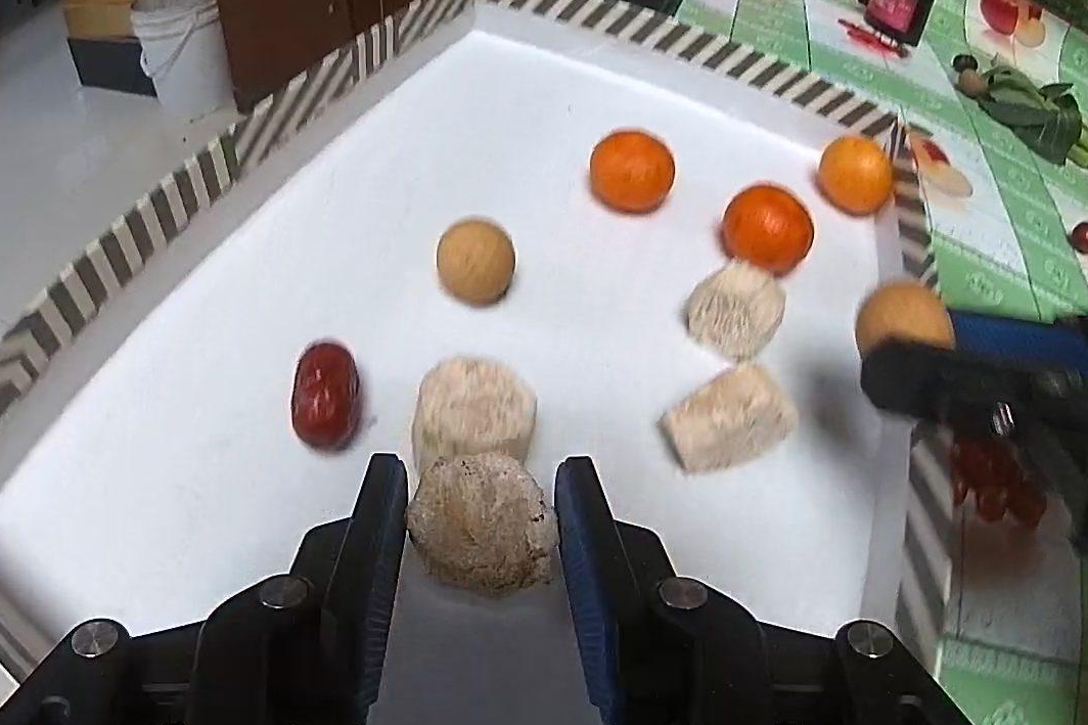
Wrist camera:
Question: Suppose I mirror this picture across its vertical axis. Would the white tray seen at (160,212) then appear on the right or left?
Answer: Right

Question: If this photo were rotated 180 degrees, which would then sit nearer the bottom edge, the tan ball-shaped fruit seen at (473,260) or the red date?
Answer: The tan ball-shaped fruit

